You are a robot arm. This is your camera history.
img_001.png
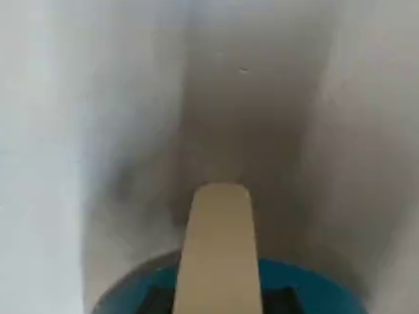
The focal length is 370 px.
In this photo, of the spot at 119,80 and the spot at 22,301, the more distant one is the spot at 22,301.
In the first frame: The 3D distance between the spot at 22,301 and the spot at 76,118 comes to 14.4 centimetres.
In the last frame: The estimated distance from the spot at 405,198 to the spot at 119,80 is 18.5 centimetres.
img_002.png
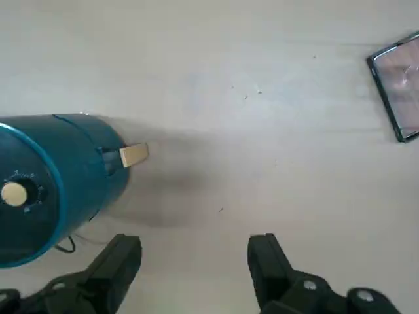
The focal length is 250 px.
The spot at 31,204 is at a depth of 33.1 centimetres.
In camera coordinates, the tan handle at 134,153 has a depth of 48.7 centimetres.
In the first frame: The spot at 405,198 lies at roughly 22.7 centimetres from the camera.
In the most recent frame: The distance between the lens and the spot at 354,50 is 54.5 centimetres.
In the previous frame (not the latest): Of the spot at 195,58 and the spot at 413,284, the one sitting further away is the spot at 413,284.
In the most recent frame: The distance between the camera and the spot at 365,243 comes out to 62.2 centimetres.
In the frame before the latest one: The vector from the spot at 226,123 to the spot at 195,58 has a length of 3.7 centimetres.
